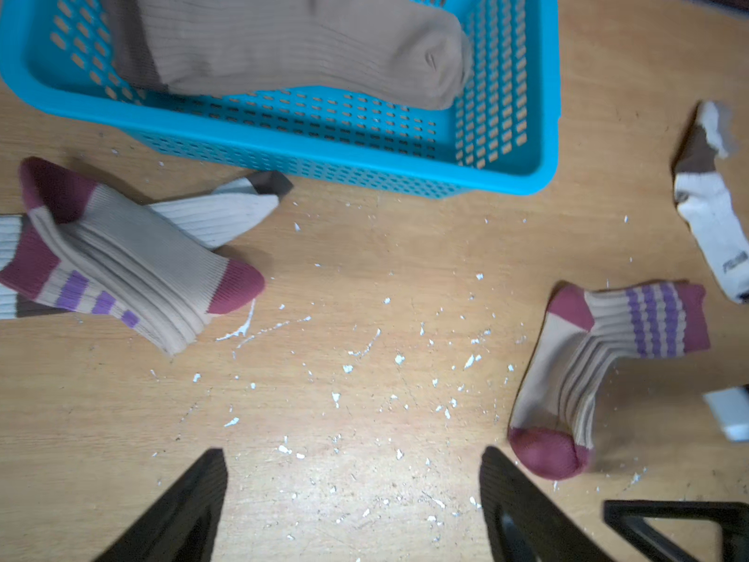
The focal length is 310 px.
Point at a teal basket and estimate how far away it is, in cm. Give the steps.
Position in the image: (398, 162)
Edge pixels: (22, 99), (559, 99)
Apparent size = 559 - 22 = 537 px
Real size: about 34.5 cm
Distance = focal length * real size / apparent size = 310 * 34.5 / 537 = 19.9 cm
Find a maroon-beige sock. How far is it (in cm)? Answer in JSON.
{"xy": [101, 258], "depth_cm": 22.0}
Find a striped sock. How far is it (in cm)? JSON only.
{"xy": [232, 211], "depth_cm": 26.7}
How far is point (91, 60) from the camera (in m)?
0.208
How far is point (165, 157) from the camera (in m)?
0.277
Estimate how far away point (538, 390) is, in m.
0.323
